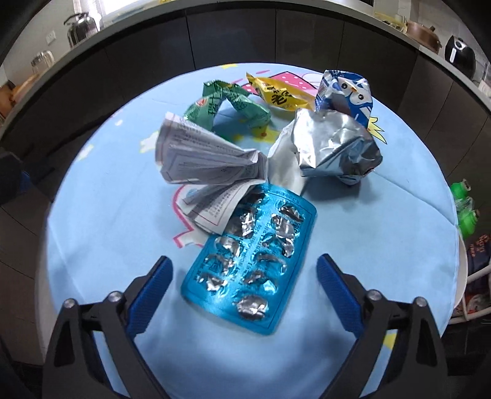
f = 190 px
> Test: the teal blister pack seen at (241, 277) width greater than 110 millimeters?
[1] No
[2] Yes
1
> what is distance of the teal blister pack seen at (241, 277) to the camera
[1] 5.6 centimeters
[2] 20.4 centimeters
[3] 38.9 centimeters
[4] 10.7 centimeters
4
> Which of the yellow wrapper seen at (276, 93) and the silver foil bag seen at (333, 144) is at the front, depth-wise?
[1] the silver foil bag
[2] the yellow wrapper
1
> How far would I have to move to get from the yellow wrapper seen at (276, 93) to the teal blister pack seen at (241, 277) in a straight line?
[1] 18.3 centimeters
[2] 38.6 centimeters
1
